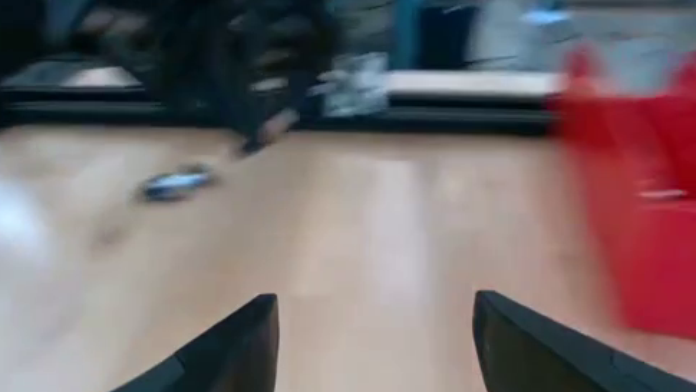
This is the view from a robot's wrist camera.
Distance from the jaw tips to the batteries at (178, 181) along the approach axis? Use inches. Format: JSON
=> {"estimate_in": 12.3}
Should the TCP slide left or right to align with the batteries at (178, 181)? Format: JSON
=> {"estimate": "left"}
